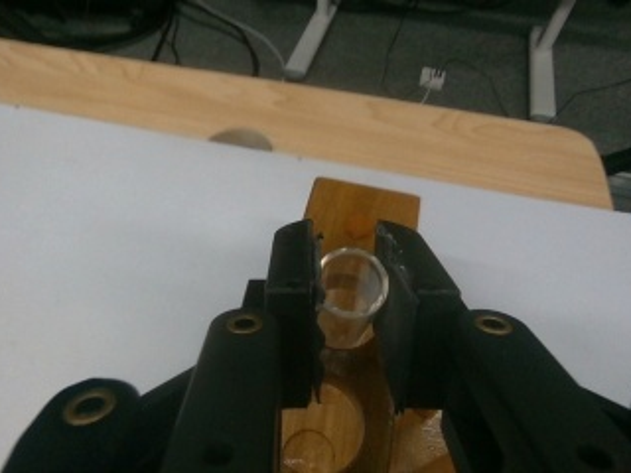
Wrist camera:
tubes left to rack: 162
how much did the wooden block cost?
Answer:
Can't tell the price of the block from a photo.
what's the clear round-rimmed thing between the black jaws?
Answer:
a clear, open tube
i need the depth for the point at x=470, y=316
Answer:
0.074 meters.
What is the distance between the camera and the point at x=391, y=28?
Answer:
1.523 meters.
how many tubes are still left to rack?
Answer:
162 tubes
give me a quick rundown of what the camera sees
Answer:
A black two-finger gripper is holding a clear, open-topped tube above a brown wooden block with round recesses. The block sits on a white surface with a light wood edge beyond it. In the background there's a grey floor with cables and pale furniture legs.
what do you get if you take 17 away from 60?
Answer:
60 minus 17 is 43.
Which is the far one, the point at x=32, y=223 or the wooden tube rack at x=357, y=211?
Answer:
The point at x=32, y=223.
